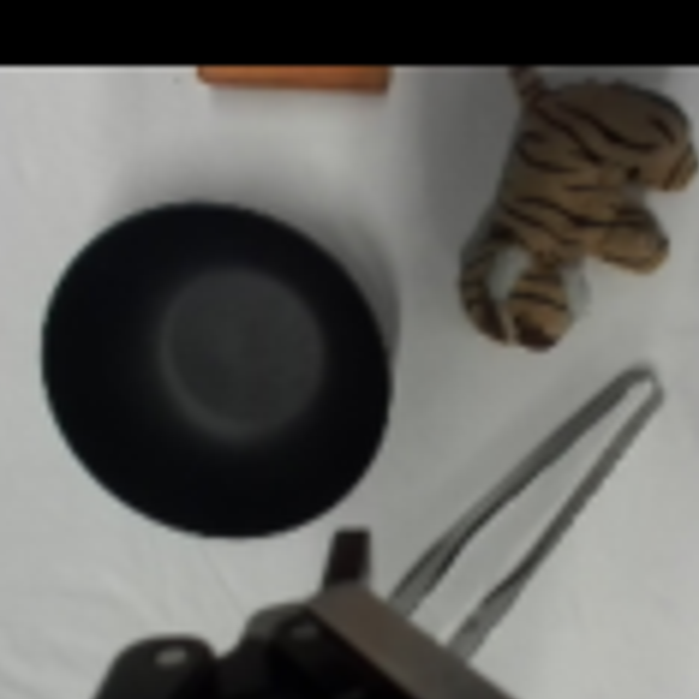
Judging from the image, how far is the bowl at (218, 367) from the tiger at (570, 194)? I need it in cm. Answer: 22.3
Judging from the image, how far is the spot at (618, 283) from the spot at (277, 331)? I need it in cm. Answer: 19.9
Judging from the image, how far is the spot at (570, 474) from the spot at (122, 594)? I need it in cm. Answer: 31.3
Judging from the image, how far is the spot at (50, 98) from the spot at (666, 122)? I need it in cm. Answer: 31.0
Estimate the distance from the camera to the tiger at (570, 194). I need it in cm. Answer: 35.2
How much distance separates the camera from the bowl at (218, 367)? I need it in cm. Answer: 44.4
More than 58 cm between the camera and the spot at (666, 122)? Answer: no
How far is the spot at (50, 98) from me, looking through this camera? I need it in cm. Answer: 41.7
